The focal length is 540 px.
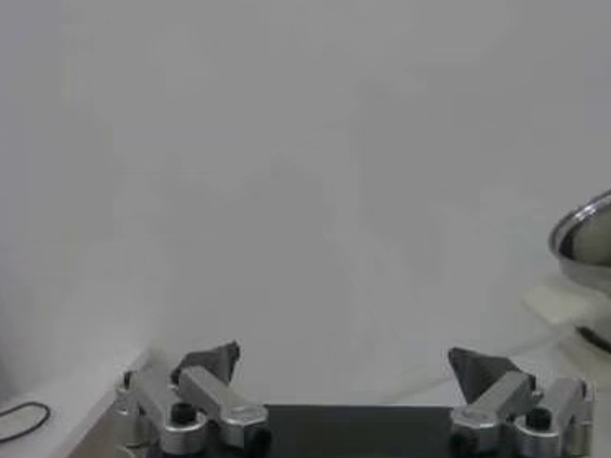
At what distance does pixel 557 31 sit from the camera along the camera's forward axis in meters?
0.686

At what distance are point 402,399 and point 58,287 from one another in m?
0.515

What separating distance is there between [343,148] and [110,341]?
0.430m

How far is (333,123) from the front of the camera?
0.720m

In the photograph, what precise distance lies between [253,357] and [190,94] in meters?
0.375

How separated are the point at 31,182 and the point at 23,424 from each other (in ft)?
1.054

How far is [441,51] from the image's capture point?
69.9 cm

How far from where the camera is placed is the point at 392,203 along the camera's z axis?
2.401ft

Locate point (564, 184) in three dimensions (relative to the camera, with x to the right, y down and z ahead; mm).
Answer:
(348, -60, 713)

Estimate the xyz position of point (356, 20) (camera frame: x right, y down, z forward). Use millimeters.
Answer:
(66, -271, 699)

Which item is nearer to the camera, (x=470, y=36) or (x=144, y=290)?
(x=470, y=36)

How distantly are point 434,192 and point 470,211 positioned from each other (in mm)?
56

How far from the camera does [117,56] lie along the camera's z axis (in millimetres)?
724

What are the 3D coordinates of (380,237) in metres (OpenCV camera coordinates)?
(0.104, 0.012, 0.740)

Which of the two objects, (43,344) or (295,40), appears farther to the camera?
(43,344)

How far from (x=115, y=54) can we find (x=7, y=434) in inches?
19.02

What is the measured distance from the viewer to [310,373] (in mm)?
774

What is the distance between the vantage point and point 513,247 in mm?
730

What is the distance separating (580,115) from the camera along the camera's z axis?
69.9cm

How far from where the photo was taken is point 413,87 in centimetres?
70.7

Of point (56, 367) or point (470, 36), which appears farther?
point (56, 367)
